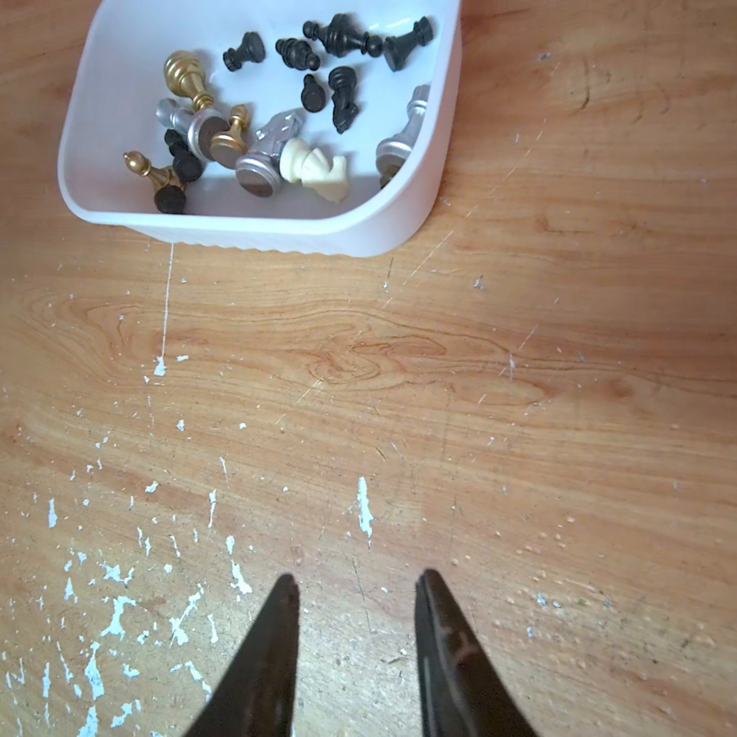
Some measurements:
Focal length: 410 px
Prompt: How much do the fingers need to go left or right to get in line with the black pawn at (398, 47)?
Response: Just about 2.1 centimeters to the right.

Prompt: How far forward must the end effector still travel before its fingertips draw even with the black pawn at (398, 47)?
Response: About 22.6 centimeters.

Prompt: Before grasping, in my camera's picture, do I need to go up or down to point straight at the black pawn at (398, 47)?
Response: Should be up.

